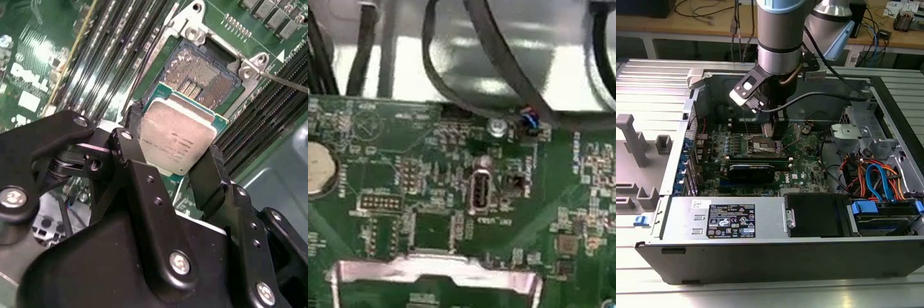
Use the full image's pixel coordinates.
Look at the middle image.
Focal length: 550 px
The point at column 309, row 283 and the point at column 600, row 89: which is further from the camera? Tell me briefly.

The point at column 600, row 89, by depth.

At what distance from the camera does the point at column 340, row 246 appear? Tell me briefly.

Around 20.5cm.

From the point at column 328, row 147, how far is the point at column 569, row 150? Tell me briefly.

About 9.3cm, straight-line.

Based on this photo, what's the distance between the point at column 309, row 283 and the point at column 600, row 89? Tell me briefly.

Roughly 14.1cm.

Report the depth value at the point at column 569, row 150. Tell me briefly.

Roughly 21.7cm.

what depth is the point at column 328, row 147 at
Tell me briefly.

Looks like 20.8cm.

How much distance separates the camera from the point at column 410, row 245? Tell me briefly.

About 20.6cm.

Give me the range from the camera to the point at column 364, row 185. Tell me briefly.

About 21.0cm from the camera.

